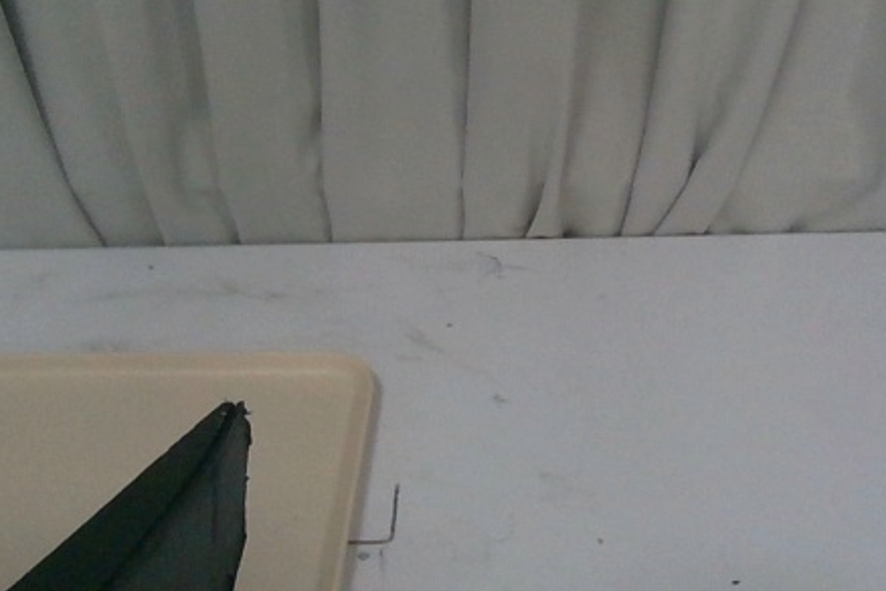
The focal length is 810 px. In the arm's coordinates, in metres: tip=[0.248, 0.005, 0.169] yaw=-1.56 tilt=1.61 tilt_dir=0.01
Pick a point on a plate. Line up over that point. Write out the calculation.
Plate: pixel (35, 482)
Spot straight below the gripper: below the image
Offset right in the image: about -0.252 m
Offset up in the image: about 0.239 m
Image right, in the arm's axes = (cos(yaw), sin(yaw)) = (cos(-1.56), sin(-1.56)) = (0.011, -1.000)
Image up, in the arm's axes = (-sin(yaw), cos(yaw)) = (1.000, 0.011)
Move = offset right * image right + offset up * image up = -0.252 * (0.011, -1.000) + 0.239 * (1.000, 0.011) = (0.236, 0.255) m
Goal = tip + move = (0.248, 0.005) + (0.236, 0.255) = (0.484, 0.260) m
Distance to move = sqrt(0.236^2 + 0.255^2) = 0.347 m
Lined up already (within 0.02 m)? 0.347 >= 0.02, so no
